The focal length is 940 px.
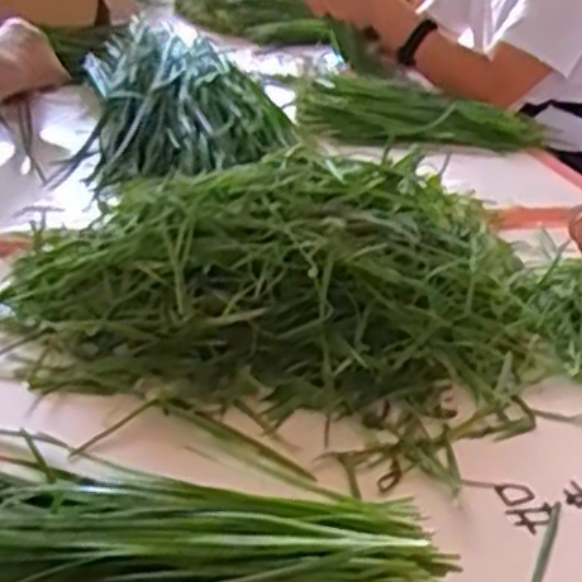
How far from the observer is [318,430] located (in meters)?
0.689

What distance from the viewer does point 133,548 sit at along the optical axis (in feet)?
1.632

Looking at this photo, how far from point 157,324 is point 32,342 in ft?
0.330

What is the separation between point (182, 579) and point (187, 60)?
826 millimetres

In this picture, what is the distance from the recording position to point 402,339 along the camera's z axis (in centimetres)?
75.0

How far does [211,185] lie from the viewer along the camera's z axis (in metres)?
0.779

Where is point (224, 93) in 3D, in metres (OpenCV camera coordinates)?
(-0.072, -0.222, 1.129)

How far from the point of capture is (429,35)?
1393 millimetres

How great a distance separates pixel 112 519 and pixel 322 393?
0.234 meters

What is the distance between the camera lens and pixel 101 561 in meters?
0.493

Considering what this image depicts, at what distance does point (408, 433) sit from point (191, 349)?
0.579 ft

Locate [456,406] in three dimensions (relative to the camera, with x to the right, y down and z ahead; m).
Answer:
(0.129, 0.091, 0.719)

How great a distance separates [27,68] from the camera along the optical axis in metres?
1.129

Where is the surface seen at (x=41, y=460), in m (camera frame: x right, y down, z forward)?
(-0.167, 0.117, 0.653)

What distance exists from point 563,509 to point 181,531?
0.278 meters

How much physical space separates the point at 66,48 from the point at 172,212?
0.627m

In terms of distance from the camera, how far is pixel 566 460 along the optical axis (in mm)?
676

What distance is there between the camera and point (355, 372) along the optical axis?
2.366 ft
